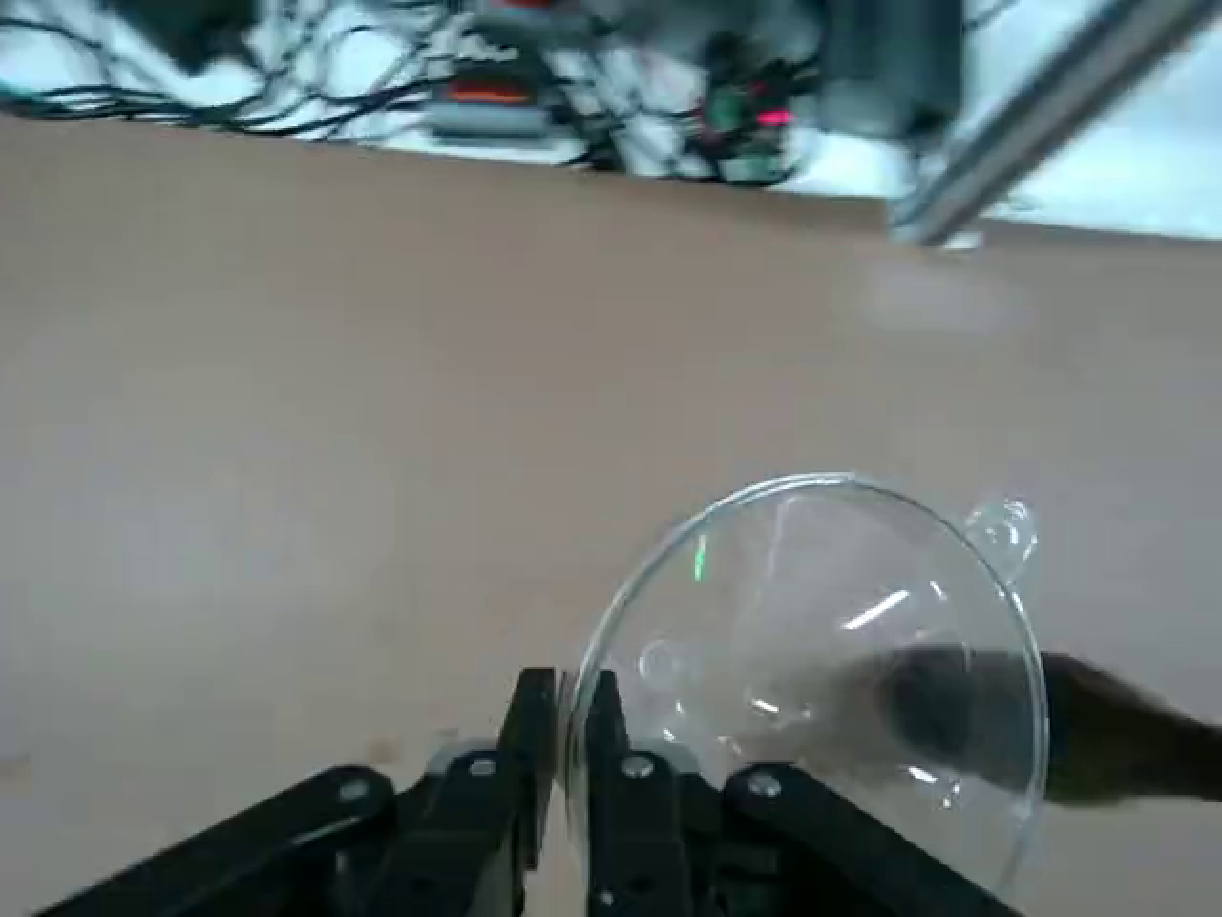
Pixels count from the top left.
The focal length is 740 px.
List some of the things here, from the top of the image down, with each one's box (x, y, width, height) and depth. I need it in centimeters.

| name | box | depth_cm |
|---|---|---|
| metal pole | [890, 0, 332, 246] | 37.5 |
| gray electronic device | [424, 61, 128, 86] | 58.6 |
| dark brown bottle | [876, 646, 346, 160] | 35.8 |

